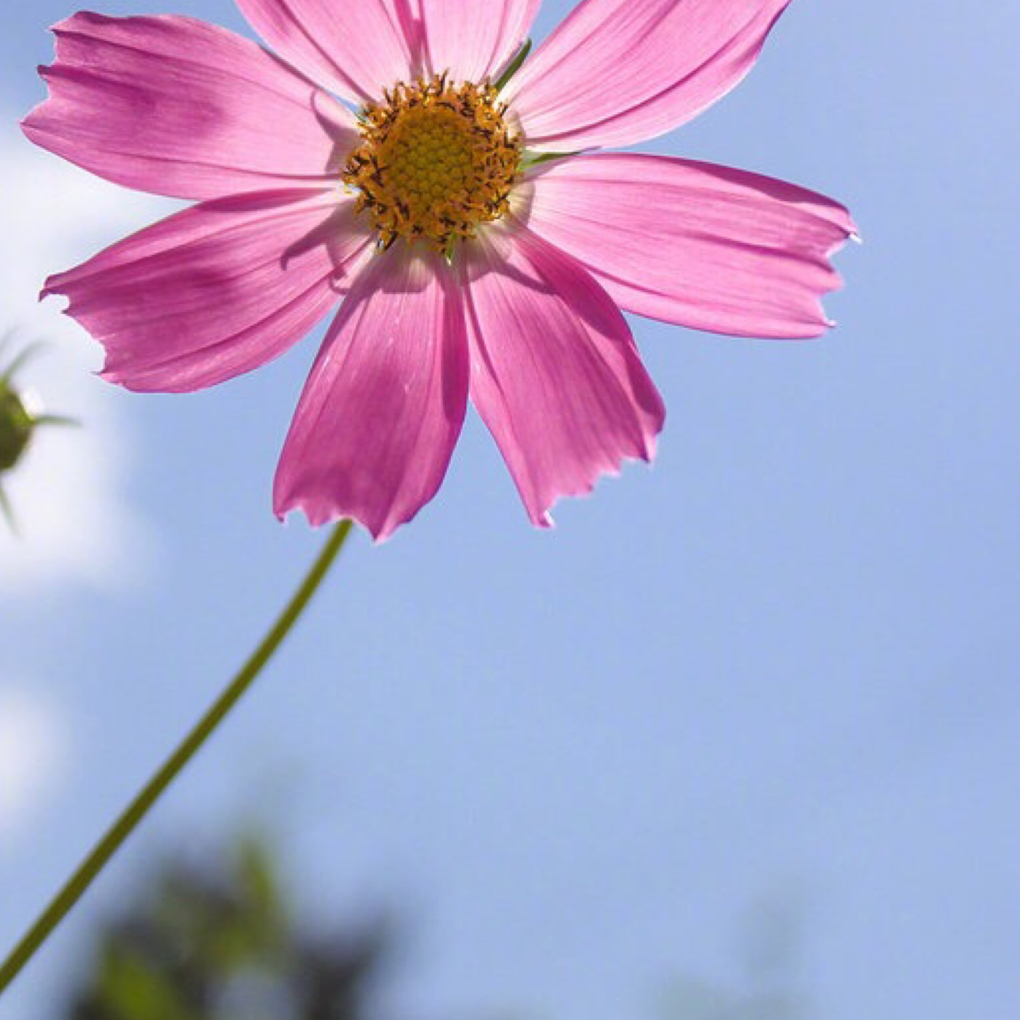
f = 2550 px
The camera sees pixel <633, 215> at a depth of 0.230 meters.
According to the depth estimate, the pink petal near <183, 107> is 0.225 meters from the camera.
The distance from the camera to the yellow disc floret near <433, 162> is 0.241 meters.
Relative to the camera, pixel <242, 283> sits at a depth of 0.230 meters.
